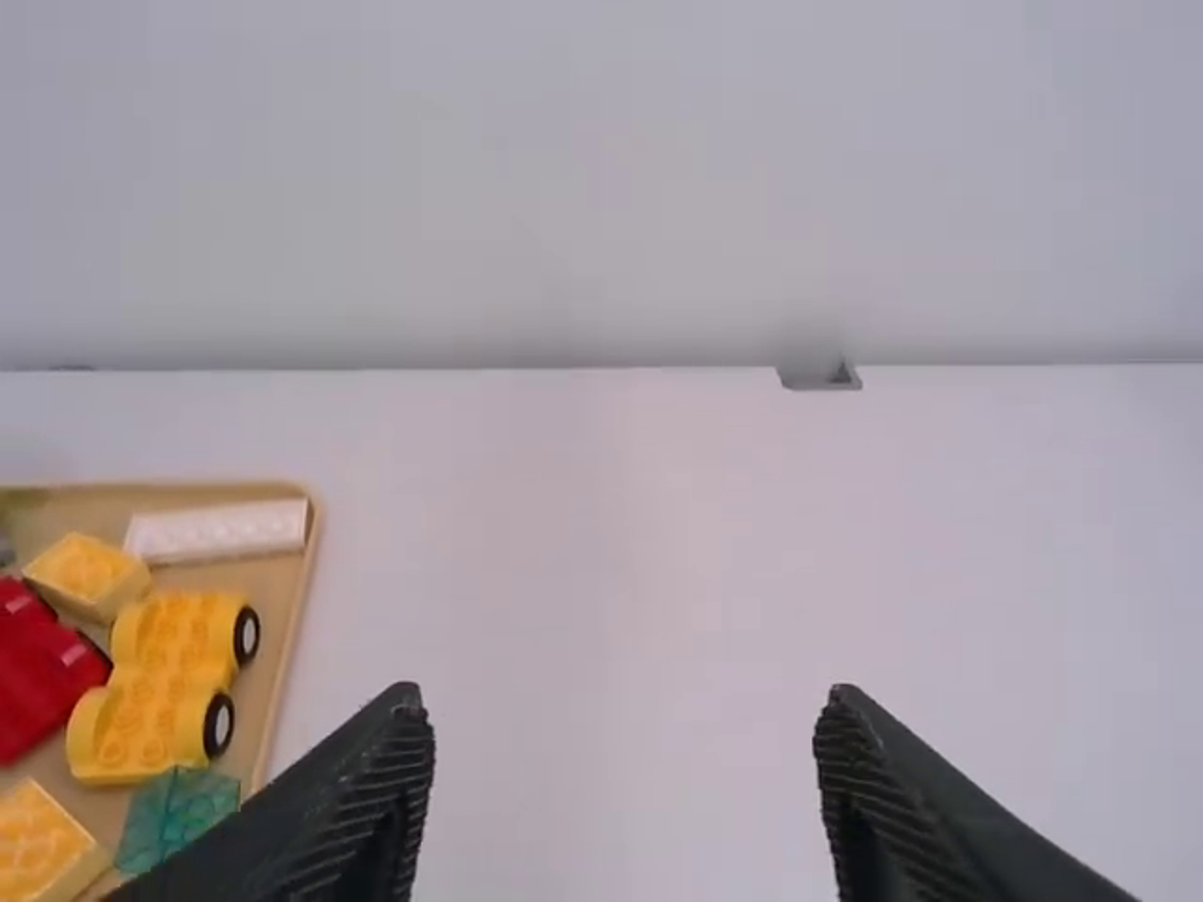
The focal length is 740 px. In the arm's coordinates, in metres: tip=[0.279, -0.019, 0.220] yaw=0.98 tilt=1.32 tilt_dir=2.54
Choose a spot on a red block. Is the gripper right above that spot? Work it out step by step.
Red block: at (44, 664)
Where the gripper would land: below the picture
Gap right in the picture: about -0.257 m
Gap up in the picture: about 0.146 m
Picture right, in the arm's axes = (cos(yaw), sin(yaw)) = (cos(0.98), sin(0.98)) = (0.557, 0.830)
Picture up, in the arm's axes = (-sin(yaw), cos(yaw)) = (-0.830, 0.557)
Move = gap right * picture right + gap up * picture up = -0.257 * (0.557, 0.830) + 0.146 * (-0.830, 0.557) = (-0.264, -0.132) m
Target = tip + move = (0.279, -0.019) + (-0.264, -0.132) = (0.015, -0.151) m
Length of the move = sqrt((-0.264)^2 + (-0.132)^2) = 0.295 m
Lined up (within 0.02 m)? 0.295 >= 0.02, so no
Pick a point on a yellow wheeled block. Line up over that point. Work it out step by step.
Yellow wheeled block: at (181, 660)
Where the gripper would land: below the picture
Gap right in the picture: about -0.197 m
Gap up in the picture: about 0.151 m
Picture right, in the arm's axes = (cos(yaw), sin(yaw)) = (cos(0.98), sin(0.98)) = (0.557, 0.830)
Picture up, in the arm's axes = (-sin(yaw), cos(yaw)) = (-0.830, 0.557)
Move = gap right * picture right + gap up * picture up = -0.197 * (0.557, 0.830) + 0.151 * (-0.830, 0.557) = (-0.235, -0.079) m
Target = tip + move = (0.279, -0.019) + (-0.235, -0.079) = (0.044, -0.098) m
Length of the move = sqrt((-0.235)^2 + (-0.079)^2) = 0.248 m
Lined up before the move (within 0.02 m)? 0.248 >= 0.02, so no
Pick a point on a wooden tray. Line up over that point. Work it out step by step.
Wooden tray: at (279, 604)
Where the gripper would land: below the picture
Gap right in the picture: about -0.173 m
Gap up in the picture: about 0.202 m
Picture right, in the arm's axes = (cos(yaw), sin(yaw)) = (cos(0.98), sin(0.98)) = (0.557, 0.830)
Picture up, in the arm's axes = (-sin(yaw), cos(yaw)) = (-0.830, 0.557)
Move = gap right * picture right + gap up * picture up = -0.173 * (0.557, 0.830) + 0.202 * (-0.830, 0.557) = (-0.264, -0.031) m
Target = tip + move = (0.279, -0.019) + (-0.264, -0.031) = (0.015, -0.050) m
Length of the move = sqrt((-0.264)^2 + (-0.031)^2) = 0.266 m
Lined up before the move (within 0.02 m)? 0.266 >= 0.02, so no
